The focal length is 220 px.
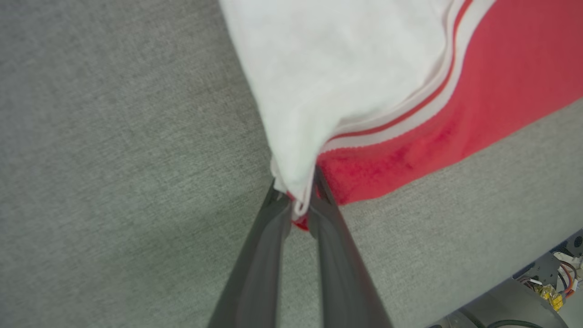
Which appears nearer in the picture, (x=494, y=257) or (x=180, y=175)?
(x=180, y=175)

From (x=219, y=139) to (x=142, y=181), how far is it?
35mm

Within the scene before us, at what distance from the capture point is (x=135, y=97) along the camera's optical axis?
0.270 ft

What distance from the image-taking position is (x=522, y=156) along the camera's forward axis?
11.8 cm

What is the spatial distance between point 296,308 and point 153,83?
0.401ft

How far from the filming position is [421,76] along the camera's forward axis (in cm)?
9.9

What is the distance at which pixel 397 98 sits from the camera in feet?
0.325

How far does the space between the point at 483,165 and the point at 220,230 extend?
137 mm

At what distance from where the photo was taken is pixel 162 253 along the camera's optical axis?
3.73 inches

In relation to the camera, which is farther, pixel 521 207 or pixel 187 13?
pixel 521 207

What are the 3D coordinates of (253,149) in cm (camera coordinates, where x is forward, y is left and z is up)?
(9.2, 1.5, 0.3)

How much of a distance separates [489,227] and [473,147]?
5.1cm

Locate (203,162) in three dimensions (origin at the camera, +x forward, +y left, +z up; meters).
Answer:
(0.090, 0.035, -0.002)

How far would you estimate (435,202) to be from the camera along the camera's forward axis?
0.368 ft

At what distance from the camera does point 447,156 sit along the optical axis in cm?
10.7

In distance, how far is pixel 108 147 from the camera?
0.084 m

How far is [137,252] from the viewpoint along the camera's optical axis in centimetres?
9.3

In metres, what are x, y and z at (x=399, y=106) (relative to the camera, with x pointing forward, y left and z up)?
(0.099, -0.049, 0.023)

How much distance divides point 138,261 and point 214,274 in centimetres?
3.3

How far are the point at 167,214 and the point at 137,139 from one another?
33 mm
